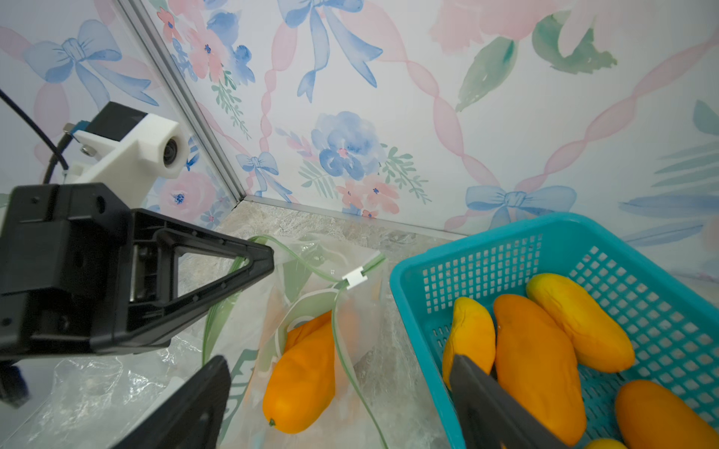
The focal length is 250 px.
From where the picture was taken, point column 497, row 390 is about 2.7 inches away.
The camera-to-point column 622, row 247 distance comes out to 11.2 inches.
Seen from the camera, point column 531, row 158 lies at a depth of 14.3 inches.
